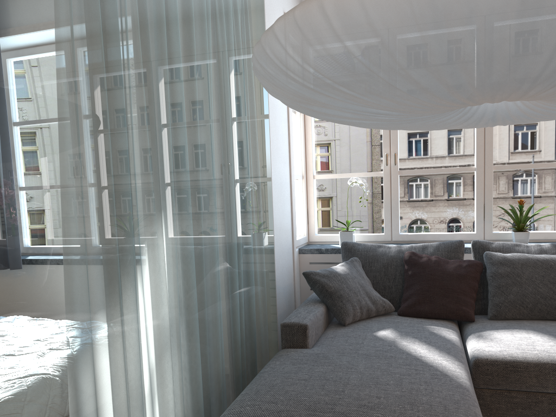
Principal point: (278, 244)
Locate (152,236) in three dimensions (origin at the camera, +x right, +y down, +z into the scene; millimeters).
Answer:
(-458, -30, 1748)

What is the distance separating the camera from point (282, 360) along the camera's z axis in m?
2.33

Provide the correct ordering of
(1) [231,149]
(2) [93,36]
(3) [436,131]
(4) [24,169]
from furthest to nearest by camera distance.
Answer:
(3) [436,131]
(1) [231,149]
(2) [93,36]
(4) [24,169]

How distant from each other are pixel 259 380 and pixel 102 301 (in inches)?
34.9

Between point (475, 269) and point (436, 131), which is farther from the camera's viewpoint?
point (436, 131)

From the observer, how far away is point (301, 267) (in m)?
3.79

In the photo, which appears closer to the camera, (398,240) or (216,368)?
(216,368)

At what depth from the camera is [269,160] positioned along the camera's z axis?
3.08 metres

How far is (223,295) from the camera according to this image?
93.2 inches

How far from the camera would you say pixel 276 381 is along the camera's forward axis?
2053mm

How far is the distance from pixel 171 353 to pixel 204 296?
35 centimetres

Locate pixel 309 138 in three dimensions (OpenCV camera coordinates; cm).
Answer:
(26, -88, 397)

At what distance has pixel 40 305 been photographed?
124 cm

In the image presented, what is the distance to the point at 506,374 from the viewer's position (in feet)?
7.49

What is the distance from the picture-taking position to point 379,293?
3.19 metres

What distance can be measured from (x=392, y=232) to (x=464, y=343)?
52.2 inches

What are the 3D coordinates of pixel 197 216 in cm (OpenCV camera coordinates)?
(-35, -12, 210)

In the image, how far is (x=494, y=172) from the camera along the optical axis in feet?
173

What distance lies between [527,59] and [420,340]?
1.81 m

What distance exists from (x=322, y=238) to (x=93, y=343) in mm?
2780

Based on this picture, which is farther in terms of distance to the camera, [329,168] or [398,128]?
[329,168]

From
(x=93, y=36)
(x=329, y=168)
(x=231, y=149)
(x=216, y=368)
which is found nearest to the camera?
(x=93, y=36)

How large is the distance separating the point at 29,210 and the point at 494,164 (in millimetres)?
57759
